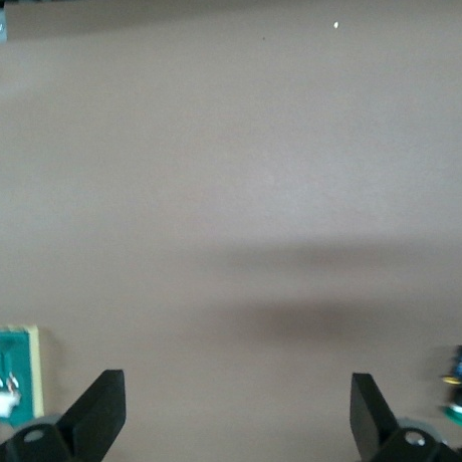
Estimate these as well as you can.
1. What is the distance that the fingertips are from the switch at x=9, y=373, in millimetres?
436 mm.
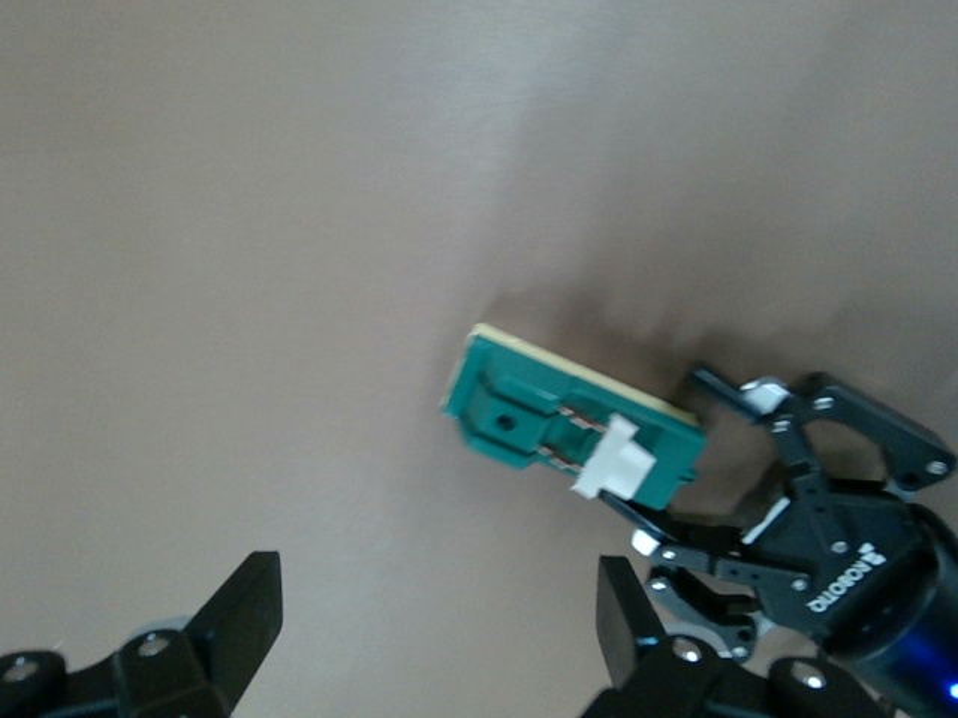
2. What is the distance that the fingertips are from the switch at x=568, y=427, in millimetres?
119 mm.
